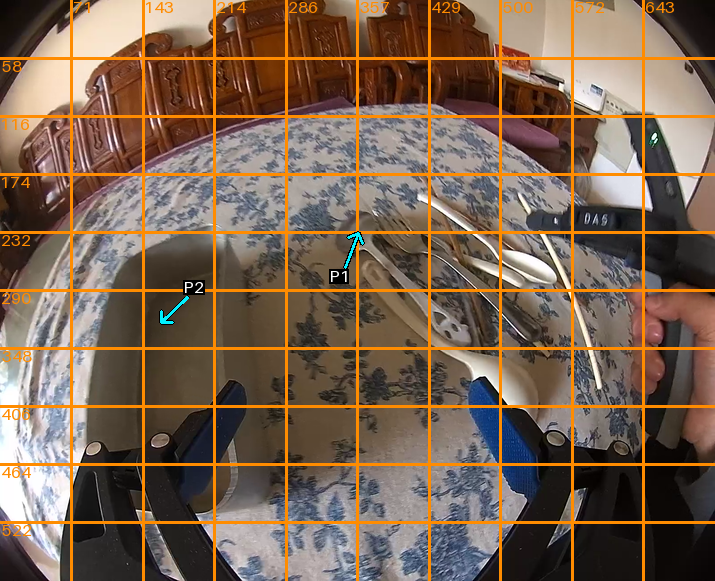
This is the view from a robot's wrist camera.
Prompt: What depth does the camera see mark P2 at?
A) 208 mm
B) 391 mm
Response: A)

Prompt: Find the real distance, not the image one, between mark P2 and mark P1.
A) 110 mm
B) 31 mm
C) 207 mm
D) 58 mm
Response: C)

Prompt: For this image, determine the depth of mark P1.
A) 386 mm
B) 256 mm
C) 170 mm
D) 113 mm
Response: B)

